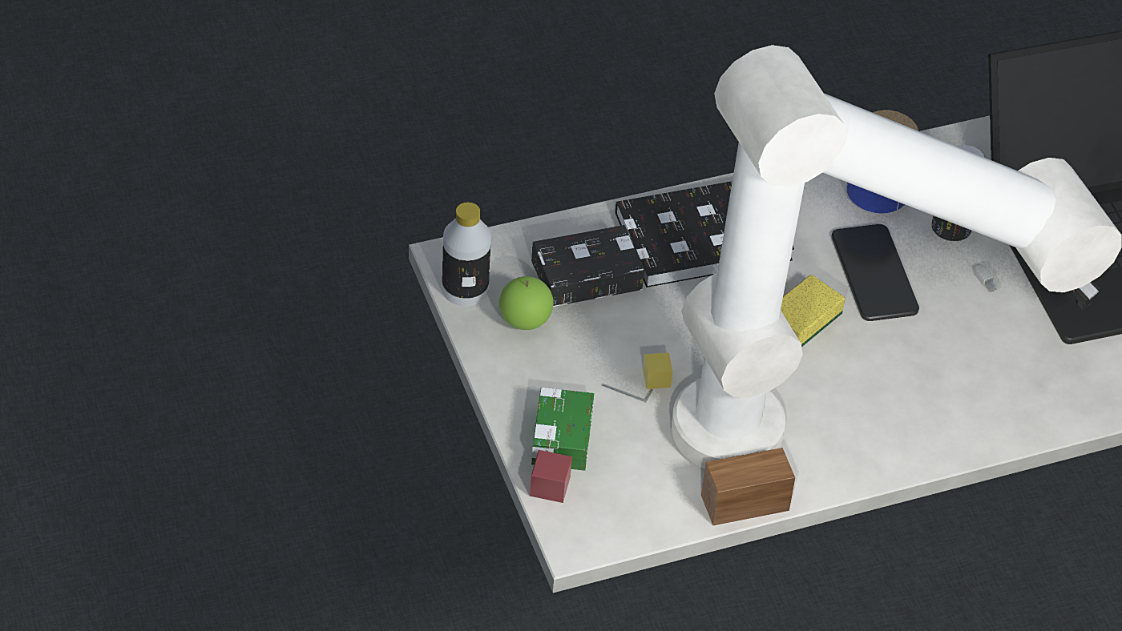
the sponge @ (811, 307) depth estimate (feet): 11.5
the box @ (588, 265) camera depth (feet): 11.6
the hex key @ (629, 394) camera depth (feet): 11.3
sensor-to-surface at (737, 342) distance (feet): 10.5
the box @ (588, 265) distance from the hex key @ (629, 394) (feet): 0.6
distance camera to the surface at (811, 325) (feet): 11.5
